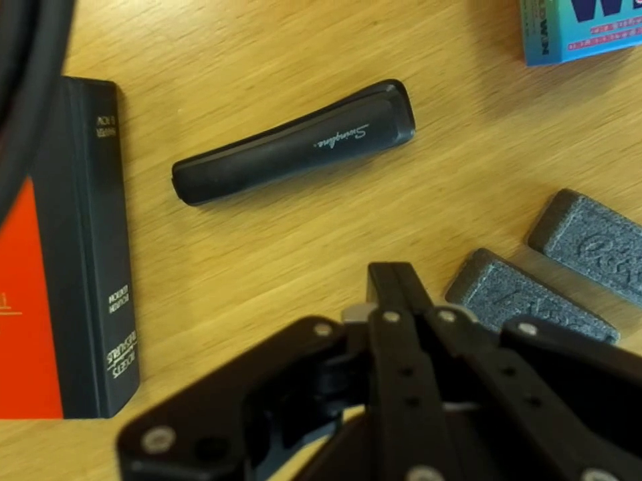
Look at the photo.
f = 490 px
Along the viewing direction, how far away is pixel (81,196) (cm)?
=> 30 centimetres
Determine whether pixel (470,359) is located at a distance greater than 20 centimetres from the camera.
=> no
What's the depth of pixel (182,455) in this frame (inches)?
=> 3 inches
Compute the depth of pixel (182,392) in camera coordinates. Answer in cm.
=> 10 centimetres
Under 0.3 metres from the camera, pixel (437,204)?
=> no
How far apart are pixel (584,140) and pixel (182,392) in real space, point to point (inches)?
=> 14 inches
